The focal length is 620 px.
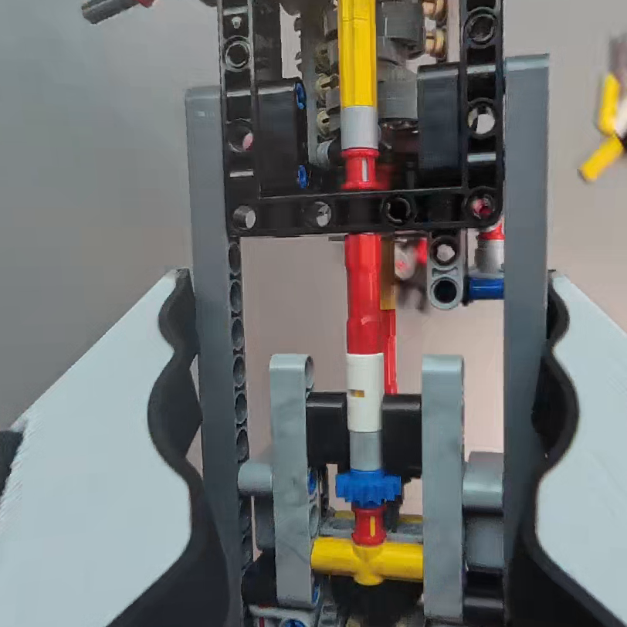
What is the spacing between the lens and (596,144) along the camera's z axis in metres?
0.257

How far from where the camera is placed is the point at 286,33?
174 millimetres

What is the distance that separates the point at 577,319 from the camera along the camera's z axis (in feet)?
0.359

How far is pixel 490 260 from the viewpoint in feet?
0.417

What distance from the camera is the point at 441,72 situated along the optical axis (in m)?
0.114

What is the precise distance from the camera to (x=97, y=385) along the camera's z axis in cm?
10.0

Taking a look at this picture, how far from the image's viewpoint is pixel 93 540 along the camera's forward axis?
0.074 meters

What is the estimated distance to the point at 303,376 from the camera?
0.124 meters

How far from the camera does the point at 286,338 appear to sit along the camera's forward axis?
8.81 inches

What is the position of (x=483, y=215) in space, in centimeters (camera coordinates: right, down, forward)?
(3.3, -1.8, 11.4)
